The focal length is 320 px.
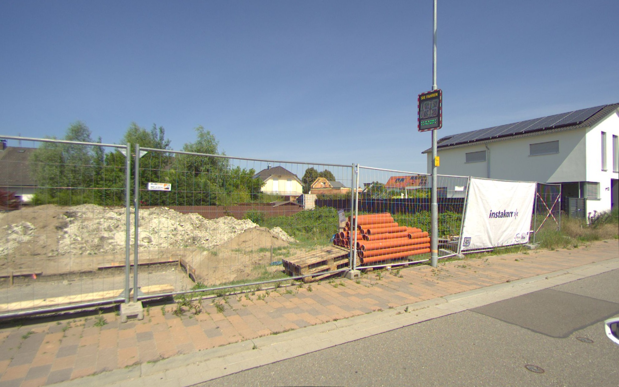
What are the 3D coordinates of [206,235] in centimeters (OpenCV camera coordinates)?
(-746, 272, 2250)

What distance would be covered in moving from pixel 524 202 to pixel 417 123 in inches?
193

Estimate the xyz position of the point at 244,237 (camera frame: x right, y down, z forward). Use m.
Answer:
(-4.18, 2.49, 19.78)

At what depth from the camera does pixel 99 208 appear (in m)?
22.6

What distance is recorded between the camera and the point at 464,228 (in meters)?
7.79

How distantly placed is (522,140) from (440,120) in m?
18.5

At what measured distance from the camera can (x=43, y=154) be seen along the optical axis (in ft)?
85.8

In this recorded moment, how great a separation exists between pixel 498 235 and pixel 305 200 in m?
30.2

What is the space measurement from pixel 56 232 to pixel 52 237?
1.38 feet

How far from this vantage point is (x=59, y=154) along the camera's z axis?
87.4ft

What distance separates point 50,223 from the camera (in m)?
19.8

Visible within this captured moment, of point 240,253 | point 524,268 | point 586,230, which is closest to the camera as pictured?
point 524,268

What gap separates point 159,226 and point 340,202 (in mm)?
18340

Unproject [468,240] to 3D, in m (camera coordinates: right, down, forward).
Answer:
(3.96, 1.08, 8.01)

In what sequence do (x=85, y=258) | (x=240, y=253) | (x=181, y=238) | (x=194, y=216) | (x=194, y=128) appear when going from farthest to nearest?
(x=194, y=128)
(x=194, y=216)
(x=181, y=238)
(x=85, y=258)
(x=240, y=253)

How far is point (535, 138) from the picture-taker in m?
20.1

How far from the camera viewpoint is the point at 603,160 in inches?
789

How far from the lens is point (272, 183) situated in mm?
57686

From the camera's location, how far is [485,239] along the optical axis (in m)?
8.42

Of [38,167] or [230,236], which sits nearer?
[230,236]

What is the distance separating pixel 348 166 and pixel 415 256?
3379mm

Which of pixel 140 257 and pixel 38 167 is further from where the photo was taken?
pixel 38 167

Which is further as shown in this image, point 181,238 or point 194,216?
point 194,216
